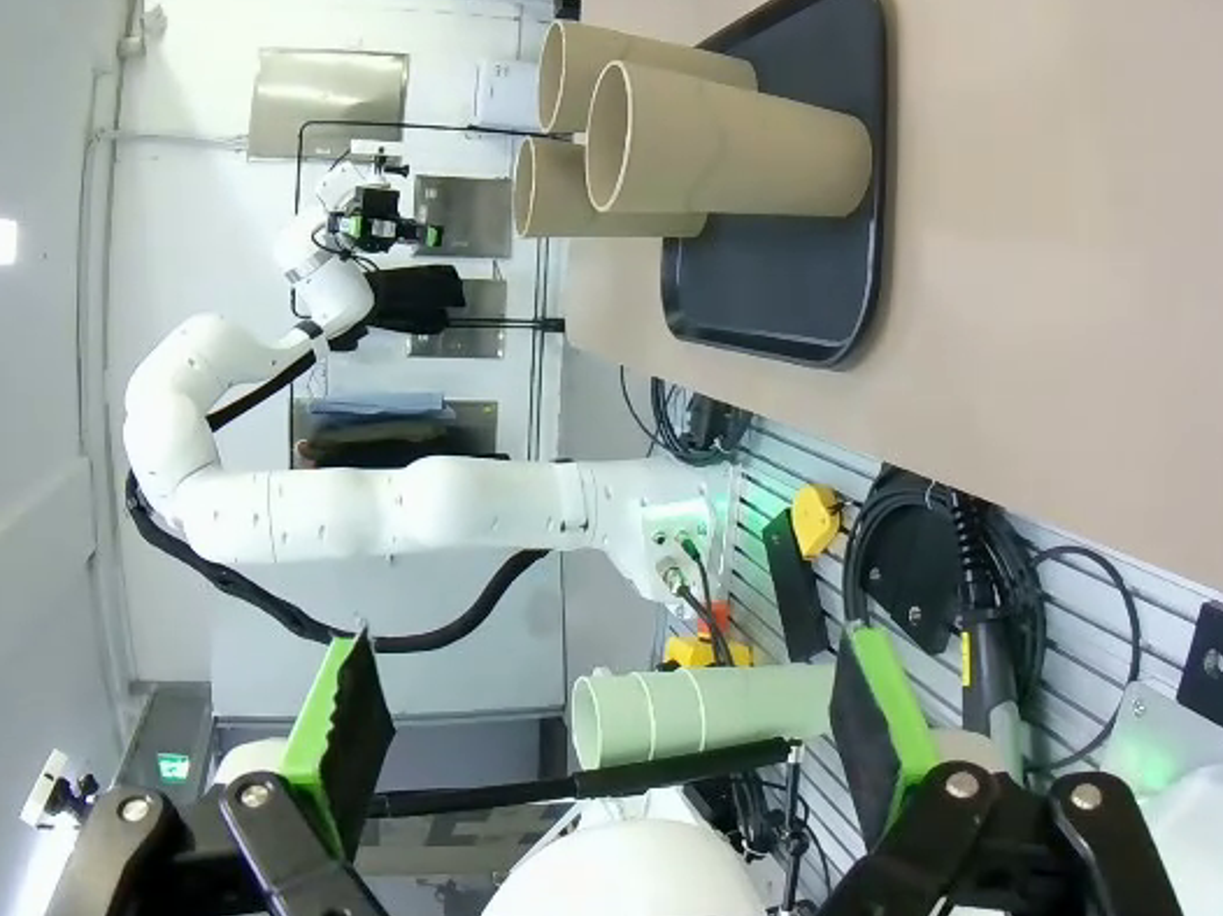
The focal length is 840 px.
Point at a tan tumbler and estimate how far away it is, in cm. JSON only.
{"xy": [675, 145], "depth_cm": 43.1}
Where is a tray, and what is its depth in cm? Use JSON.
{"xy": [784, 289], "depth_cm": 58.1}
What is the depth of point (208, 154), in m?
3.734
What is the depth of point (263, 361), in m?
1.073
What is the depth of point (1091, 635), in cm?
47.2
